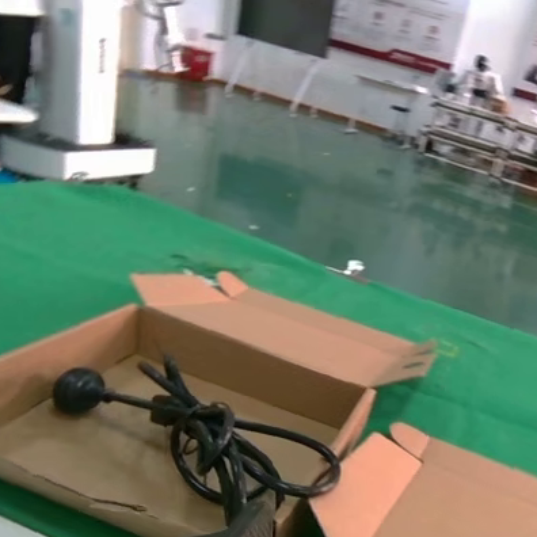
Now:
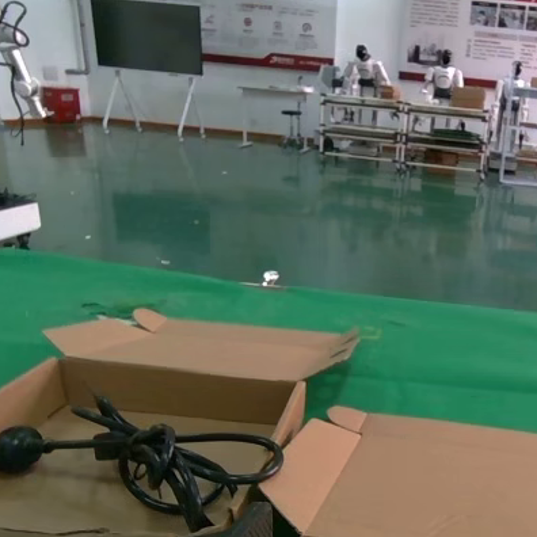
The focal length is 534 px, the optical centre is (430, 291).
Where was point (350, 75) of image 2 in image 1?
[464, 83]
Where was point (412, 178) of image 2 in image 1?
[504, 195]
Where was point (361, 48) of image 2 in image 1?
[481, 58]
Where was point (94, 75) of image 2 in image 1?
[229, 42]
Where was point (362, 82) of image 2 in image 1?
[475, 91]
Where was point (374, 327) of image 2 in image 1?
[451, 343]
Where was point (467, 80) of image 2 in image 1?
out of view
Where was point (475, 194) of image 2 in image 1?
out of view
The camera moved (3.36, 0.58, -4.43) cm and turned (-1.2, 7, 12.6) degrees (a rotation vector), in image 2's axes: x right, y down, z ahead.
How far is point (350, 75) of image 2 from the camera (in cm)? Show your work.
Same point in image 1: (464, 83)
Lens distortion: small
Corrected for the turn = (464, 83) rotated by (1.2, -7, -12.6) degrees = (351, 74)
Parallax in x = 351 - 350 = 1 px, too small to triangulate
Estimated depth: about 552.7 cm
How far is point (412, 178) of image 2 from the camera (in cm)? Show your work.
Same point in image 1: (504, 195)
Lens distortion: small
Corrected for the turn = (504, 195) rotated by (1.2, -7, -12.6) degrees = (415, 178)
Parallax in x = 415 - 412 = 3 px, too small to triangulate
Estimated depth: about 552.7 cm
